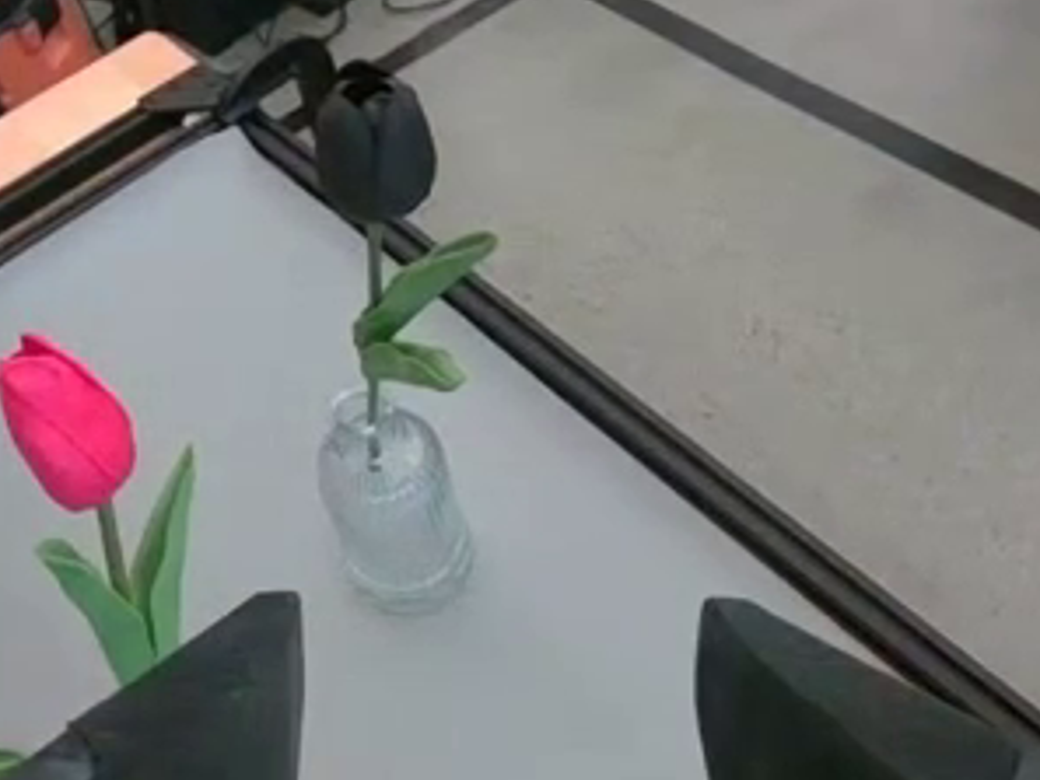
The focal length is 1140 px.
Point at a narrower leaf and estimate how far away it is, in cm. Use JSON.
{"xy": [82, 592], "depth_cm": 30.4}
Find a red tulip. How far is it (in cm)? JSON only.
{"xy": [64, 414], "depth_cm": 27.9}
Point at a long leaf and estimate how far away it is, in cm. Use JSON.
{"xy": [159, 568], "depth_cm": 31.1}
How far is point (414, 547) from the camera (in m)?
0.535
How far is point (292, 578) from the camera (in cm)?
59.2
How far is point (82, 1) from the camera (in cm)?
209.3
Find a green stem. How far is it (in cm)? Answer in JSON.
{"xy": [103, 515], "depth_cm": 30.5}
